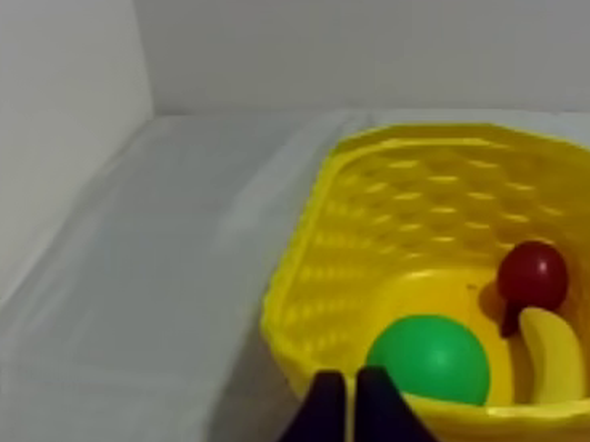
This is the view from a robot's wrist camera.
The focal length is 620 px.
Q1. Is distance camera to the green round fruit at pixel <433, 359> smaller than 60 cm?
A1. Yes

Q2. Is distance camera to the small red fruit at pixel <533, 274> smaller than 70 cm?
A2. Yes

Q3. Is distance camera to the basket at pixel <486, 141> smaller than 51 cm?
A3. Yes

